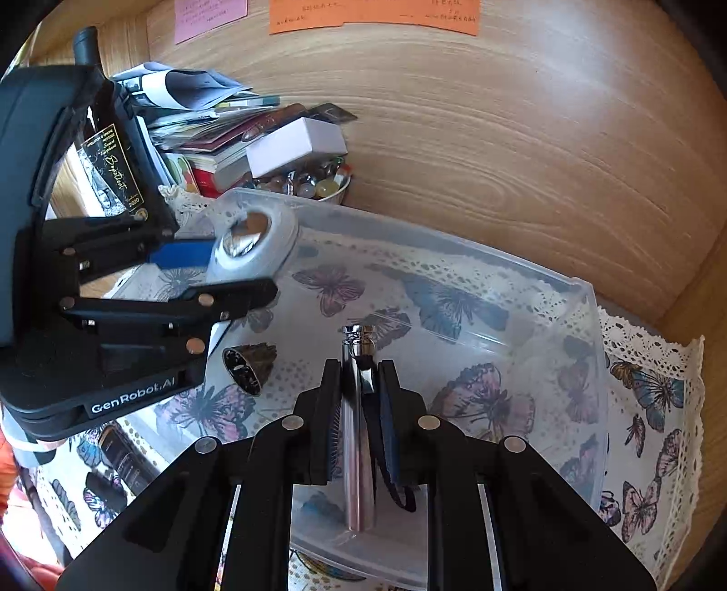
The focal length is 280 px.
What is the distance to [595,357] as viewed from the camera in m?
0.167

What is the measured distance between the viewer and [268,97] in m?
0.232

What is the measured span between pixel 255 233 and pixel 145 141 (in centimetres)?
20.5

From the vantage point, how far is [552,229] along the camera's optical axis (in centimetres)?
22.0

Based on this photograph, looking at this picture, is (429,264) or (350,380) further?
(429,264)

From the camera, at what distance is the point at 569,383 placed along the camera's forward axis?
0.158 metres

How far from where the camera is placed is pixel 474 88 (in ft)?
0.549

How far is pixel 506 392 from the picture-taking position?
0.160 meters

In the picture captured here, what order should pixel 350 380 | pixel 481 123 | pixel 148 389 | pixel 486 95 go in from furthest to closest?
pixel 481 123 > pixel 486 95 > pixel 350 380 > pixel 148 389

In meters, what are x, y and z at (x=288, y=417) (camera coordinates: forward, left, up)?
(0.079, 0.021, -0.035)

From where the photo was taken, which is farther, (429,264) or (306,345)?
(429,264)

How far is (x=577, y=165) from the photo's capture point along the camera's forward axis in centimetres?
16.6

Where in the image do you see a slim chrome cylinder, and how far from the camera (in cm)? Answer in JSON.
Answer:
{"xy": [356, 432], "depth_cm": 10.7}

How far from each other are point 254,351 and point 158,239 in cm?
8.6

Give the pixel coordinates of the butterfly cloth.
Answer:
[649, 409]

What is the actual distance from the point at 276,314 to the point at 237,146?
0.164 metres

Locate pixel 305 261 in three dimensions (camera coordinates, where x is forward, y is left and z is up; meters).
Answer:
(0.235, 0.044, 0.034)

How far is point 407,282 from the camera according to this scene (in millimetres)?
217

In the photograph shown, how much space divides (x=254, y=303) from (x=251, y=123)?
190 mm
